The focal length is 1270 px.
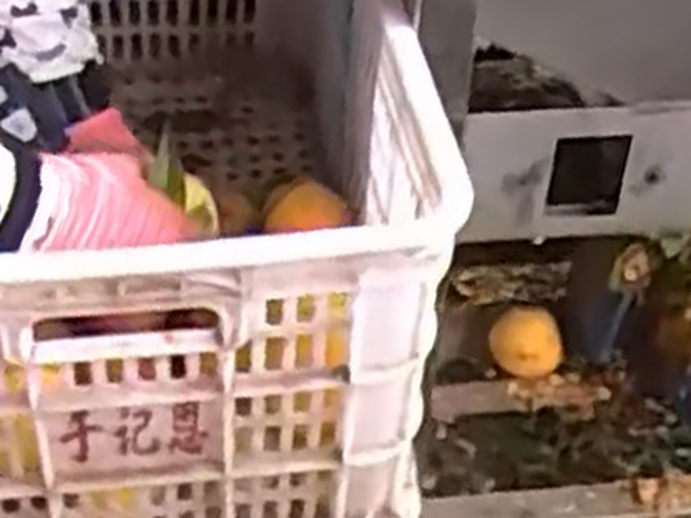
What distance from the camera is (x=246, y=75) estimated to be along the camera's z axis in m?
1.13

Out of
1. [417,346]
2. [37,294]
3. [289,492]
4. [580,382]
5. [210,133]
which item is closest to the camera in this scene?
[37,294]

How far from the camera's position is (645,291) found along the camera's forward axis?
1.17 metres

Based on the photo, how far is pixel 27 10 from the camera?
85.5 cm

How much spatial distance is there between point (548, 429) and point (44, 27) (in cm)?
112.7

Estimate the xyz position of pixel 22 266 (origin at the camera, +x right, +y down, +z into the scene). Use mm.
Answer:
(-153, 3, 601)

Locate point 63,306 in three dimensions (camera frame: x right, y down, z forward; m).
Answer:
(-0.137, 0.023, 0.619)

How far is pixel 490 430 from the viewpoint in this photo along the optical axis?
181.3 centimetres

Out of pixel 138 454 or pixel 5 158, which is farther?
pixel 138 454

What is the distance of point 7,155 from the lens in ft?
2.17

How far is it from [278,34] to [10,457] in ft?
1.76

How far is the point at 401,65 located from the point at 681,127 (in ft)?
0.82

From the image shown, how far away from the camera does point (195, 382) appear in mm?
690

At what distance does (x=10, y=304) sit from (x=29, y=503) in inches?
7.44

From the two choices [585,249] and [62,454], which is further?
[585,249]

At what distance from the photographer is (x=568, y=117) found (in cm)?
86.4

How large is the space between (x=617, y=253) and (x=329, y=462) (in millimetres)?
482

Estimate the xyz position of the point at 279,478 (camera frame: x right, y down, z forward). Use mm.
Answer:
(-40, 132, 772)

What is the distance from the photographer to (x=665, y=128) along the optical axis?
873mm

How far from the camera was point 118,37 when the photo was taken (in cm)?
110.3

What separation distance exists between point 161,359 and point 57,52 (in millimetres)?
295

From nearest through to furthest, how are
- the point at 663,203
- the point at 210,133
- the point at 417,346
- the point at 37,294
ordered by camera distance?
the point at 37,294, the point at 417,346, the point at 663,203, the point at 210,133

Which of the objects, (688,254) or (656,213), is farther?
(688,254)
